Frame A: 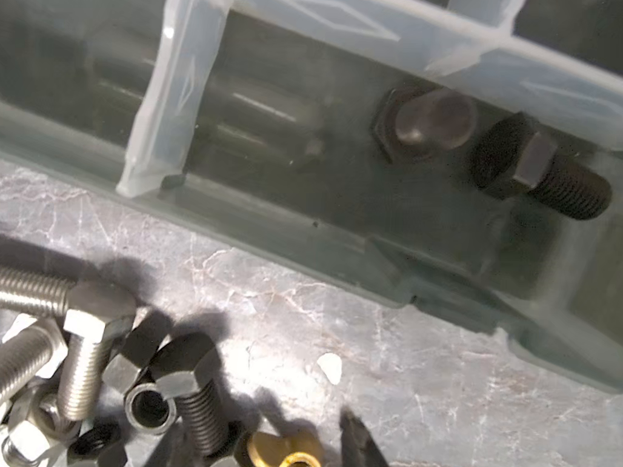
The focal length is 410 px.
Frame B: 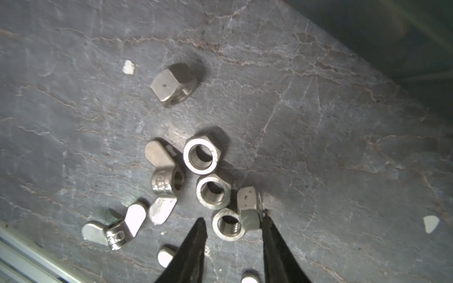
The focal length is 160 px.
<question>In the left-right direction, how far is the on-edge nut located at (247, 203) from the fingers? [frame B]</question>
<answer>right 0.4 inches</answer>
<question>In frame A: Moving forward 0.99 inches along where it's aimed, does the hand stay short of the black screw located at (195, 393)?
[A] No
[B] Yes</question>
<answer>B</answer>
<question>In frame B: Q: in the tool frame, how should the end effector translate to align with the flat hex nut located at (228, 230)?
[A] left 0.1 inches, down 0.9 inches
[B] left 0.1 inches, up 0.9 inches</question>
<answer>A</answer>
